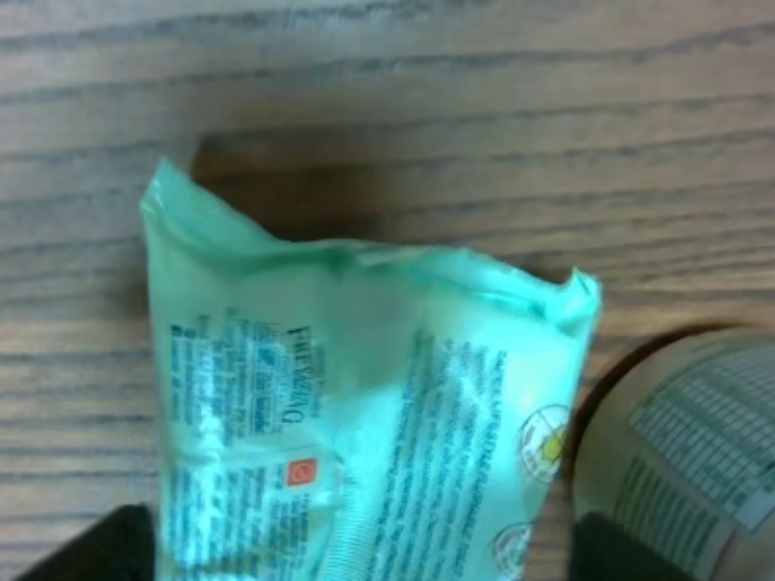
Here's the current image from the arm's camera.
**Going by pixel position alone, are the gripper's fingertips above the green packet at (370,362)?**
No.

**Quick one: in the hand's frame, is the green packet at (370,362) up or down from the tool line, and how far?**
For the arm to point straight at the green packet at (370,362), its up/down shift in the gripper's frame is 21 millimetres up.

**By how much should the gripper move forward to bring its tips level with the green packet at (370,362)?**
The approach depth from the fingertips to the green packet at (370,362) is about 18 millimetres.

